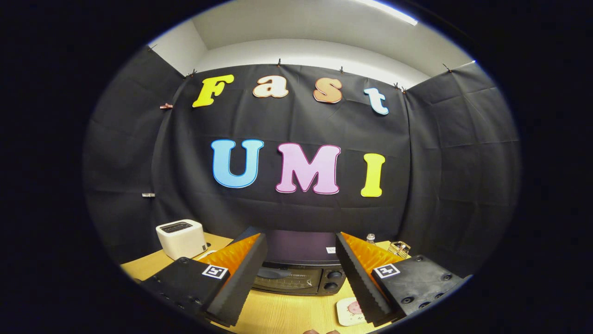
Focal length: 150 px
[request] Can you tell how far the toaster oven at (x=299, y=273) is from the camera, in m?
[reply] Estimated at 0.282 m.
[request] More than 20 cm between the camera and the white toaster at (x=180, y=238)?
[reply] yes
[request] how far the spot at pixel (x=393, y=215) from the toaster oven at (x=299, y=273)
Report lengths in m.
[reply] Straight line: 0.920 m.
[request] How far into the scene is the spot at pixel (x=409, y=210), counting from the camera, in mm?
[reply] Roughly 896 mm from the viewpoint.
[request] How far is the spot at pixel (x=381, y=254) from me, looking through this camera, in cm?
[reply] About 8.4 cm.
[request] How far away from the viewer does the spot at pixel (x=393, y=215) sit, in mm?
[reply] Close to 908 mm.
